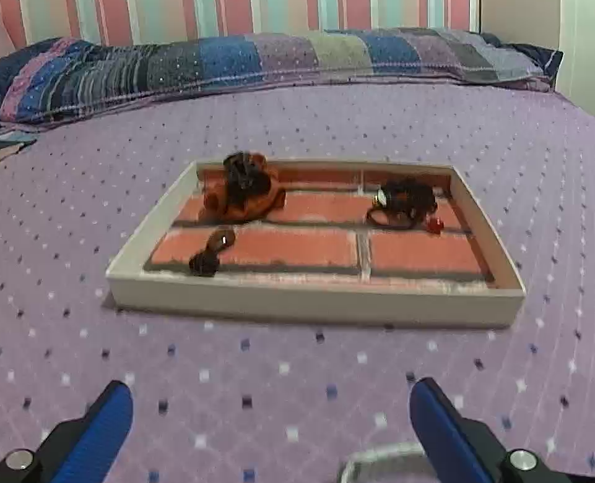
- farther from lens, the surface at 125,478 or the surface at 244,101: The surface at 244,101.
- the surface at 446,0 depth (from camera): 58.5 inches.
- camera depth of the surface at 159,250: 14.3 inches.
